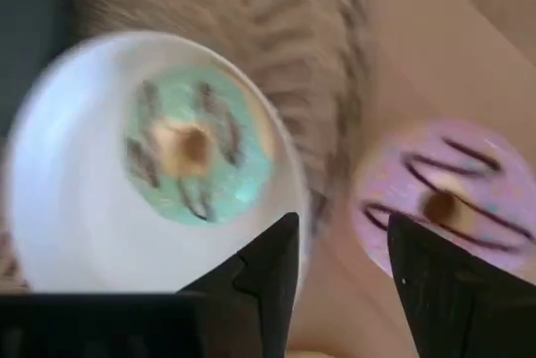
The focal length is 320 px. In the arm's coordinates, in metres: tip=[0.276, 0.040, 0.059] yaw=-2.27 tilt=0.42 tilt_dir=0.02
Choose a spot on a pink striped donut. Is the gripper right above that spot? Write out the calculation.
Pink striped donut: at (447, 203)
Where the gripper would land: (372, 205)
Gap right in the picture: about 0.039 m
Gap up in the picture: about 0.002 m
Picture right, in the arm's axes = (cos(yaw), sin(yaw)) = (cos(-2.27), sin(-2.27)) = (-0.644, -0.765)
Picture up, in the arm's axes = (-sin(yaw), cos(yaw)) = (0.765, -0.644)
Move = gap right * picture right + gap up * picture up = 0.039 * (-0.644, -0.765) + 0.002 * (0.765, -0.644) = (-0.024, -0.031) m
New position = tip + move = (0.276, 0.040) + (-0.024, -0.031) = (0.252, 0.009) m
Distance to move = sqrt((-0.024)^2 + (-0.031)^2) = 0.039 m
Lined up (within 0.02 m)? 0.039 >= 0.02, so no
